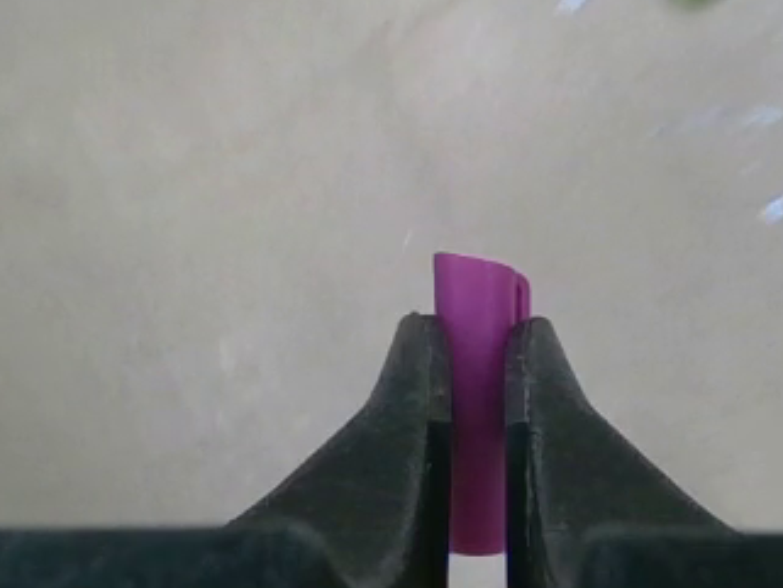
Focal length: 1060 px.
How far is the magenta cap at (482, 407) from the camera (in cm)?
13.2
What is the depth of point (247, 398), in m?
0.26
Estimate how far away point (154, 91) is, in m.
0.28
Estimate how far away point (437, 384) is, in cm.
11.5
